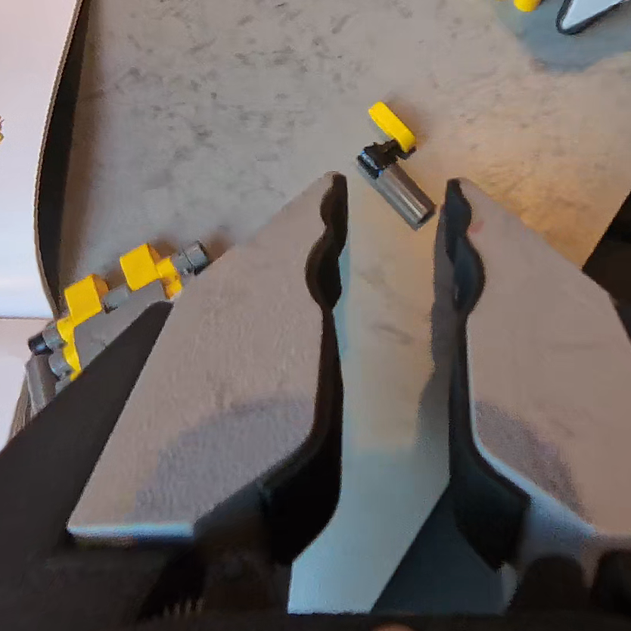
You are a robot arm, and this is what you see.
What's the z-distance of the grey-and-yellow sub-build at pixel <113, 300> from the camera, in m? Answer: 0.163 m or so.
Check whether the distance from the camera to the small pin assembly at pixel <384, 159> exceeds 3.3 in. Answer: Yes.
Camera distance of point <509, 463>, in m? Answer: Depth: 0.070 m.
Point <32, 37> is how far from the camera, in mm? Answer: Maybe 173 mm.
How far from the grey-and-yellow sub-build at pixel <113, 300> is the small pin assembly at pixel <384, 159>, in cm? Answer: Around 7.7 cm, point to point.
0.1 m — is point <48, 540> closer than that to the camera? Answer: Yes.
